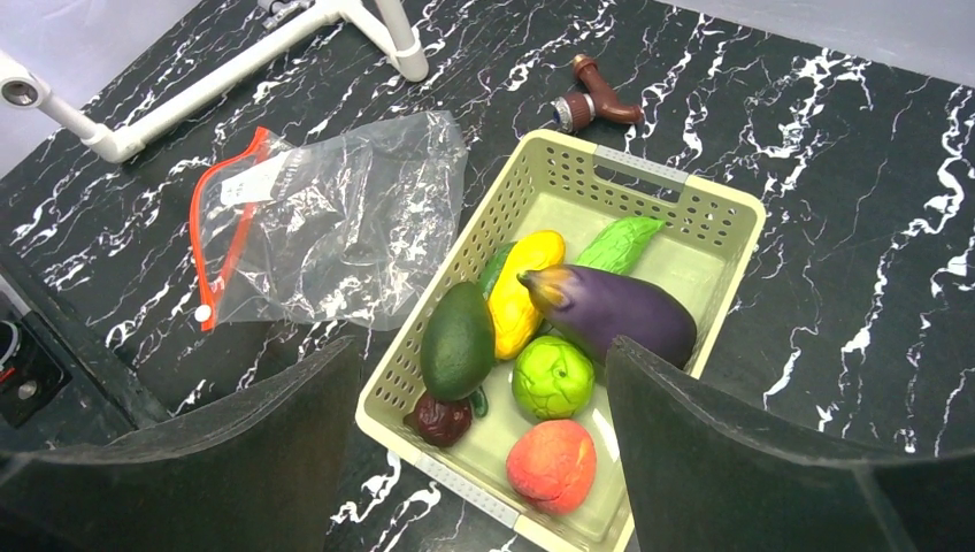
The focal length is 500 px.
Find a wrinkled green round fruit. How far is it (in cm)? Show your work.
Position in the image: (553, 378)
Opposite edges: (519, 357), (587, 403)
Size in the image = √((587 − 519)² + (403 − 357)²) = 82 px
Actual size ≈ 6.1 cm
Depth = focal length × actual size ÷ size in the image = 500 × 6.1 ÷ 82 = 37.2 cm
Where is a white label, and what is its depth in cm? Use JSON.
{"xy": [245, 189], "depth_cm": 46.7}
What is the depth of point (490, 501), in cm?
32.7
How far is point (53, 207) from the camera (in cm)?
65.1
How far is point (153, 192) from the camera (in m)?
0.627
